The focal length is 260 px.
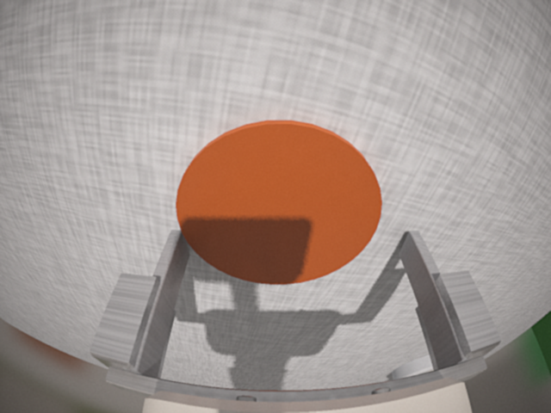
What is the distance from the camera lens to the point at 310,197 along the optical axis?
0.10m

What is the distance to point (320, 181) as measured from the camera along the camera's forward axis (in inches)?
3.65

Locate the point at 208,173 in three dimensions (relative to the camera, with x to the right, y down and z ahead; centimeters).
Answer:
(-2.4, -1.2, 9.0)

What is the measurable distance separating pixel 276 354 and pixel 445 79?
0.784 feet

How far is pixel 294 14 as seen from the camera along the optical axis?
6.1 centimetres

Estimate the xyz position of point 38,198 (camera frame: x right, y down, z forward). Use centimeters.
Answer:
(-13.0, -0.4, 10.1)

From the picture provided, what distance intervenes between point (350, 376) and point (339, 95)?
0.34 m

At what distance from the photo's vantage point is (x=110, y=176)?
0.311 ft

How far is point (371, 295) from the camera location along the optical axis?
0.15 m

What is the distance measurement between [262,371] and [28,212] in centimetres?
26.8

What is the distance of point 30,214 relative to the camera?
10.9 centimetres

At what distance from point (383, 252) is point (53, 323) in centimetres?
37.1

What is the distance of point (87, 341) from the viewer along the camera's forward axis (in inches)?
9.51

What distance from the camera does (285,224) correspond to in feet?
0.35
